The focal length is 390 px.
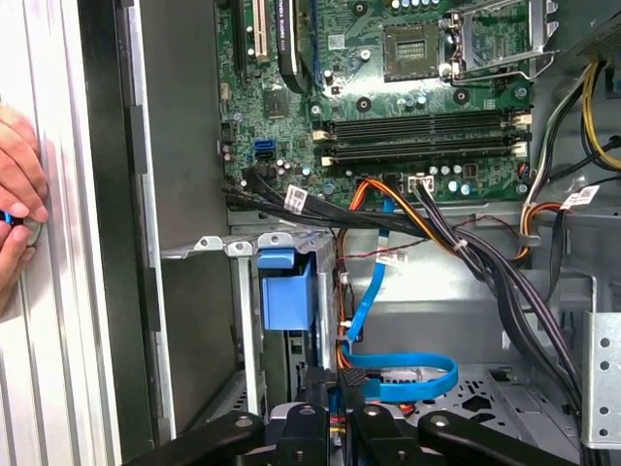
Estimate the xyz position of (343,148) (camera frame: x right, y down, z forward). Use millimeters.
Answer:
(29, -71, 308)

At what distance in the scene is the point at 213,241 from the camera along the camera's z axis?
7.43 inches

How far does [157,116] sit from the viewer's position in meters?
0.201

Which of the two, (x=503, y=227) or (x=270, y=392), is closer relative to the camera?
(x=270, y=392)

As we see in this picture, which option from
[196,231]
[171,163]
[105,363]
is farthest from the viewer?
[105,363]

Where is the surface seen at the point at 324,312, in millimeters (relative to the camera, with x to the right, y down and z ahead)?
(8, 38, 196)

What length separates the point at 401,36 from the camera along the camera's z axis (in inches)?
11.80

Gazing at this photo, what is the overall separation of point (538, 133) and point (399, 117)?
4.27 inches

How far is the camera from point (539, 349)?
7.97 inches

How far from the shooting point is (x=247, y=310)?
0.193 m

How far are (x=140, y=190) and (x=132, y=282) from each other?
0.044 meters

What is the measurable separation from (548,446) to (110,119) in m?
0.296

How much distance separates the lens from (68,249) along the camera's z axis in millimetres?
385

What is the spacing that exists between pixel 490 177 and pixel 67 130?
39.1 centimetres

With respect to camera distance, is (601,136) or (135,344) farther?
(601,136)

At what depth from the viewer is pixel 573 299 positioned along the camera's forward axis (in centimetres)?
30.2

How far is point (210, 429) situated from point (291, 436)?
0.075ft

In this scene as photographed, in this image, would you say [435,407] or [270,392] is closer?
[270,392]

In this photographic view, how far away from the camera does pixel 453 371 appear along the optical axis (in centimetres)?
17.9

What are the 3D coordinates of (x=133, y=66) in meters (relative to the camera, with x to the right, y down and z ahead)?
(-0.081, -0.080, 0.178)

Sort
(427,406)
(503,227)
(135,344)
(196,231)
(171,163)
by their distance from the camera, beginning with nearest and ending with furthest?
(135,344) → (171,163) → (196,231) → (427,406) → (503,227)

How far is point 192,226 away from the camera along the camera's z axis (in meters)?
0.254

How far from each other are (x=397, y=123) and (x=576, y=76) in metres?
0.139
